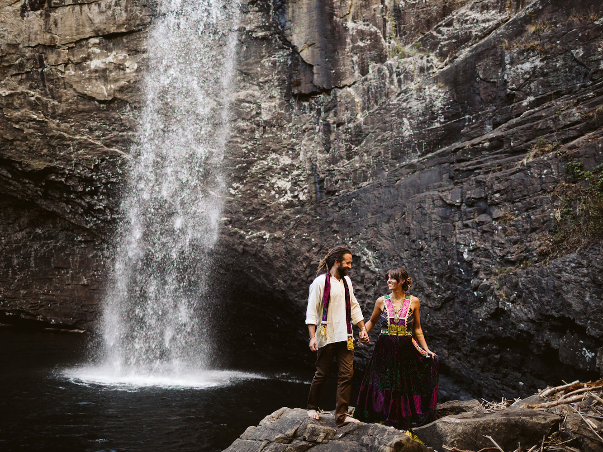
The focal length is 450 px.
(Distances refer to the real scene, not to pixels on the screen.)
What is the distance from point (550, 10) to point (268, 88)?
6095 millimetres

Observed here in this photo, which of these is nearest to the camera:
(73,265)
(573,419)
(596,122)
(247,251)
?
(573,419)

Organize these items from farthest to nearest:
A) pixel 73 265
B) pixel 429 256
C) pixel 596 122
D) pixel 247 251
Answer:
pixel 73 265, pixel 247 251, pixel 429 256, pixel 596 122

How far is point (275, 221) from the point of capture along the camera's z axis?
1071 centimetres

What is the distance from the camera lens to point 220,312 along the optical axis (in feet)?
38.8

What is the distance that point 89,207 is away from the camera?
12.3 m

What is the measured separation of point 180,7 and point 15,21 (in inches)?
164

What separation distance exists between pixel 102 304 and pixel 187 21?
821 cm

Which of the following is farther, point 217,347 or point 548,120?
point 217,347

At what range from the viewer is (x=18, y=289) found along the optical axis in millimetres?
13127

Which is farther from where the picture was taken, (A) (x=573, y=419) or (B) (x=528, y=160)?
(B) (x=528, y=160)

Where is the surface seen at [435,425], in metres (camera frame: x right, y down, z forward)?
(1.17, 1.74, 3.99)

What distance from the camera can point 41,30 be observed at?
453 inches

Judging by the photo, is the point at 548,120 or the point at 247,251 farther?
the point at 247,251

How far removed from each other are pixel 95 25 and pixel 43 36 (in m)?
1.37

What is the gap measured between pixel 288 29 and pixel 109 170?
578 cm

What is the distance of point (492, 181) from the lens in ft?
24.3

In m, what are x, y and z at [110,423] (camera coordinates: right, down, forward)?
(-2.67, 2.75, 6.27)

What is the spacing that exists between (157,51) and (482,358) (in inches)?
405

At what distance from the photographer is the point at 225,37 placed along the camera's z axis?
11567 mm

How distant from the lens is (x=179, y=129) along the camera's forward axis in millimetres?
11531

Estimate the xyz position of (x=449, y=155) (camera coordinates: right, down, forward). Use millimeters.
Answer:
(2668, -1270, 8277)

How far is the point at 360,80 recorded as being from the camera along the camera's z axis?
402 inches
